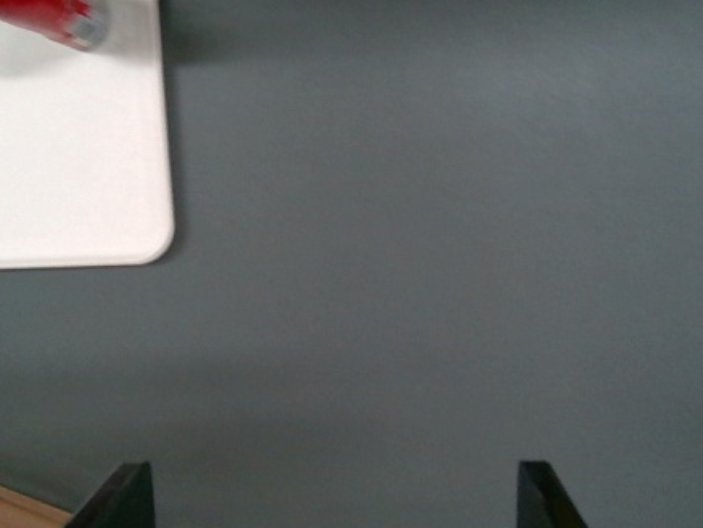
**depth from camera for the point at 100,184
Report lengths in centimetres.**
53.7 centimetres

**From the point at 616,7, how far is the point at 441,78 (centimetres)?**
15.4 centimetres

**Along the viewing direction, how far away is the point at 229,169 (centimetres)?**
53.1 centimetres

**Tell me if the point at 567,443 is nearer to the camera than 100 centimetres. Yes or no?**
yes

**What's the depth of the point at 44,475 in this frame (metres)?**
0.575 metres

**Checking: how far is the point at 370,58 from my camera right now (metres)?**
0.513 metres

